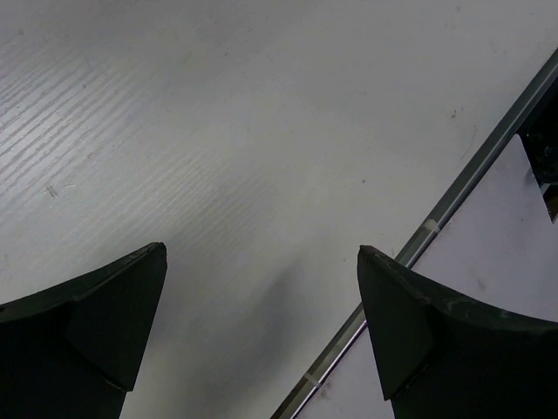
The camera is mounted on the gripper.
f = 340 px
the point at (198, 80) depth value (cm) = 20
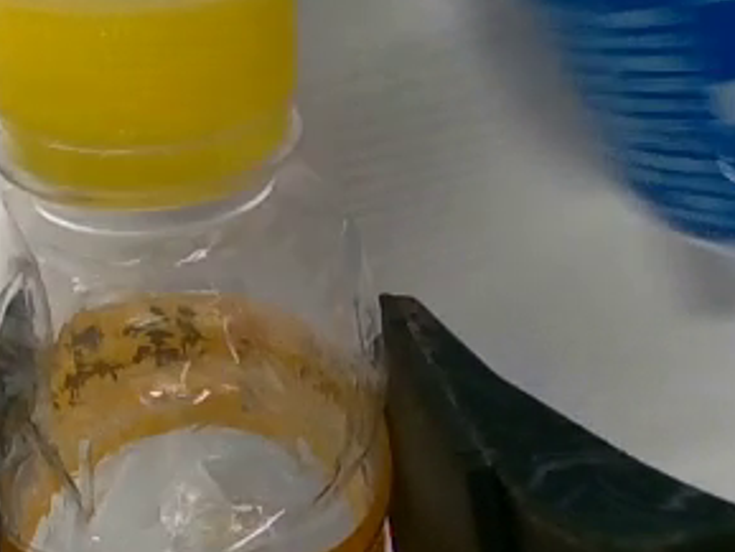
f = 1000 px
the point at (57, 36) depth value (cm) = 8
